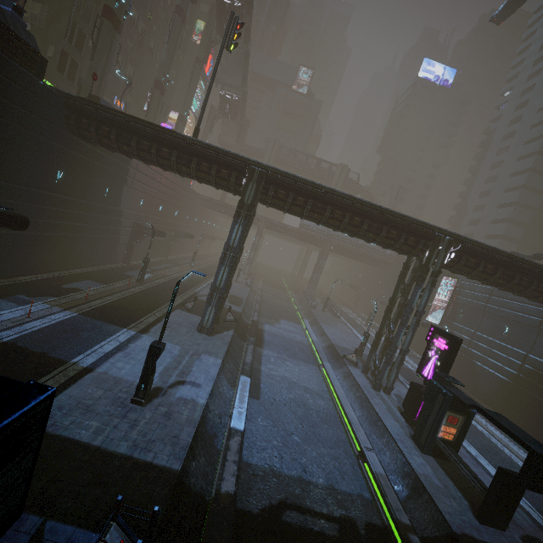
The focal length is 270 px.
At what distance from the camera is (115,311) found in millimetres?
17969

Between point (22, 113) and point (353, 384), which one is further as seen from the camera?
point (353, 384)

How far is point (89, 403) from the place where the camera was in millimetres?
9828

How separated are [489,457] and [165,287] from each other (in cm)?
2779

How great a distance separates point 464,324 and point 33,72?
42.7 meters

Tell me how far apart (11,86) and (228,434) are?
65.4 feet

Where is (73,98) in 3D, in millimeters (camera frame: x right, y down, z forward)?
(-12530, -10920, 17172)

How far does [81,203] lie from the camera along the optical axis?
21.4m

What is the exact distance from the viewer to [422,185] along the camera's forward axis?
3036 inches

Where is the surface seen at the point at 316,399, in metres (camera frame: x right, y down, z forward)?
(2.95, 8.45, 17.97)

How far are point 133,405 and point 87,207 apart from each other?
18531mm

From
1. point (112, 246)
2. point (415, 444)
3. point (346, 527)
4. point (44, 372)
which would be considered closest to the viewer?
point (346, 527)

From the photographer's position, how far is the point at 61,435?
8.27m

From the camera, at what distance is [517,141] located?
51.7m

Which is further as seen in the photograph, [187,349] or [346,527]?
[187,349]

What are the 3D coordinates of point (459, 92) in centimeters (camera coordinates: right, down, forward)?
(5165, -4932, 7462)

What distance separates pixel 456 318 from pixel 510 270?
16.3m

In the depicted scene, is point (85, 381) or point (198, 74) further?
point (198, 74)

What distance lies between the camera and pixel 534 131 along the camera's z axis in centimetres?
4859

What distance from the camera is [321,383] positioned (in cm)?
2061

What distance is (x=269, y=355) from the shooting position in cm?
2228

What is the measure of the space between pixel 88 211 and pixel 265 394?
2029cm

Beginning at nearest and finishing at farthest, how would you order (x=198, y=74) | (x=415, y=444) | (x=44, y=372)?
(x=44, y=372), (x=415, y=444), (x=198, y=74)
